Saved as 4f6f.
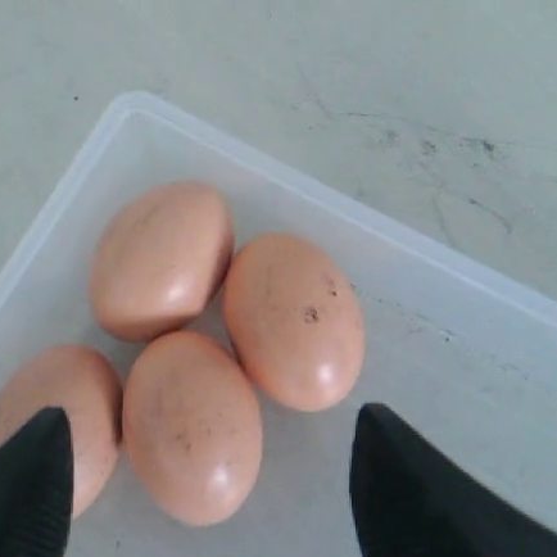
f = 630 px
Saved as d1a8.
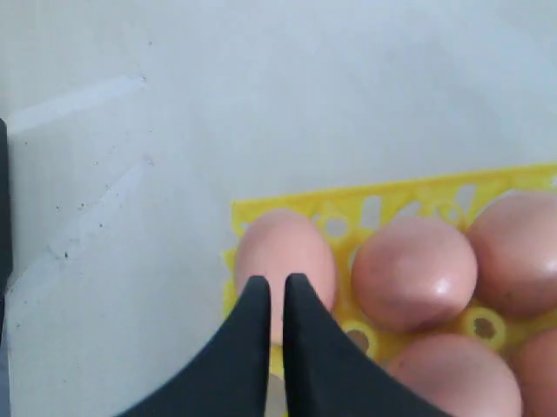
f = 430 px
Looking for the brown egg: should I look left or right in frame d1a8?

right

